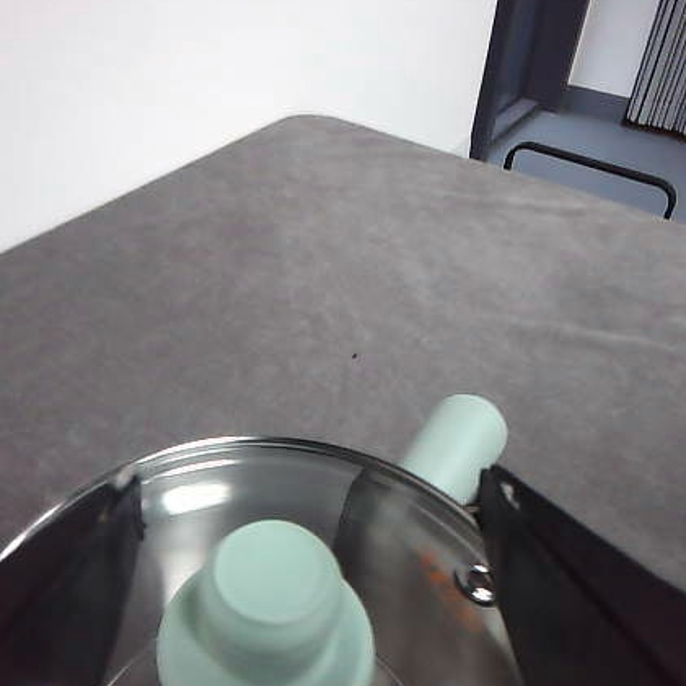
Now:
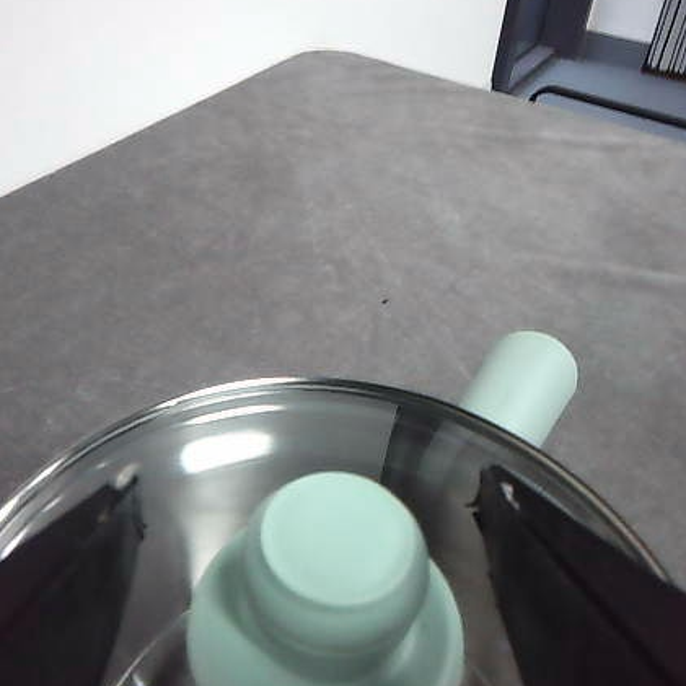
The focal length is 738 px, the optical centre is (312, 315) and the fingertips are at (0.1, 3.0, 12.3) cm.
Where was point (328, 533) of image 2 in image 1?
[266, 568]
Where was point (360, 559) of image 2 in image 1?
[289, 587]
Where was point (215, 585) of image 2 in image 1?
[181, 608]
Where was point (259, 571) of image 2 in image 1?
[212, 596]
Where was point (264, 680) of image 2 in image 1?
[215, 681]
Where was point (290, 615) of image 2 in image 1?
[234, 630]
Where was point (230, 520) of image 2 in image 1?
[198, 558]
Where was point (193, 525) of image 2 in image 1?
[167, 562]
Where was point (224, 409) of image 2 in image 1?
[197, 462]
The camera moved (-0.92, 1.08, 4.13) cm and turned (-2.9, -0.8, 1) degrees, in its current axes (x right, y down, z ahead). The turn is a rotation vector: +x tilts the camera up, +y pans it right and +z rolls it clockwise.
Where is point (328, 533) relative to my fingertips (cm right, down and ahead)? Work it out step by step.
Match in image 1: (266, 568)
Lens distortion: small
With the camera's turn undone = (266, 568) rotated by (2.9, 0.8, -1) degrees = (281, 527)
Parallax in x = 281 − 328 = -47 px
Pixels from centre = 281 − 312 = -31 px
Depth = (focal length × move right − pixels from centre × move ahead) ÷ parallax = (738 × (-0.92) − (-31) × 4.13) ÷ (-47) = (-678.96 − (-128.03)) ÷ (-47) = -550.93 ÷ (-47) = 11.7 cm
Right of the camera = (x − centre x) × depth ÷ focal length = (328 − 312) × 11.7 ÷ 738 = 0.3 cm
Down from the camera = (y − centre y) × depth ÷ focal length = (533 − 315) × 11.7 ÷ 738 = 3.5 cm
From the fingertips = (right, down, depth) − fingertips = (0.3, 3.5, 11.7) − (0.1, 3.0, 12.3) = (0.2, 0.5, -0.6) cm
If I closed now, would that point be between the fingertips? yes
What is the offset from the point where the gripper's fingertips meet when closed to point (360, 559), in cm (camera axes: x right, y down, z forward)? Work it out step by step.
Match in image 1: (289, 587)
Lens distortion: small
With the camera's turn undone = (289, 587) rotated by (2.9, 0.8, -1) degrees = (304, 546)
Parallax in x = 304 − 360 = -56 px
Pixels from centre = 304 − 312 = -8 px
Depth = (focal length × move right − pixels from centre × move ahead) ÷ parallax = (738 × (-0.92) − (-8) × 4.13) ÷ (-56) = (-678.96 − (-33.04)) ÷ (-56) = -645.92 ÷ (-56) = 11.5 cm
Right of the camera = (x − centre x) × depth ÷ focal length = (360 − 312) × 11.5 ÷ 738 = 0.7 cm
Down from the camera = (y − centre y) × depth ÷ focal length = (559 − 315) × 11.5 ÷ 738 = 3.8 cm
From the fingertips = (right, down, depth) − fingertips = (0.7, 3.8, 11.5) − (0.1, 3.0, 12.3) = (0.6, 0.8, -0.8) cm
If I closed now, would that point be between the fingertips? yes
